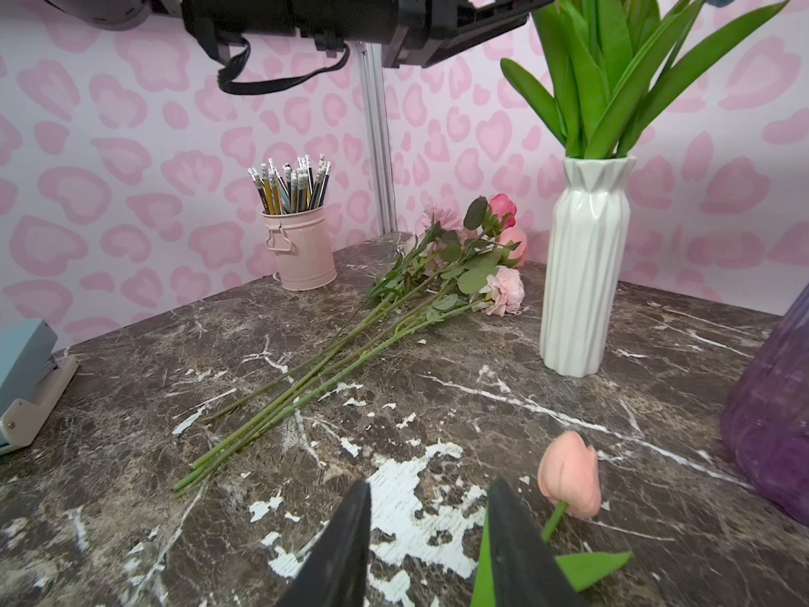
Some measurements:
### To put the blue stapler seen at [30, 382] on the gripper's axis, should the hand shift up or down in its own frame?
Down.

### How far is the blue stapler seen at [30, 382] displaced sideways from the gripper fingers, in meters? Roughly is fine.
Left: 0.38 m.

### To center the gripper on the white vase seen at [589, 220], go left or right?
Right.

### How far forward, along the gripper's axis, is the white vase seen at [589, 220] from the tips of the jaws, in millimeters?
201 mm.

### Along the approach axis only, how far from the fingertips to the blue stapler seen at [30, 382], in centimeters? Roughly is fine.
19 cm.

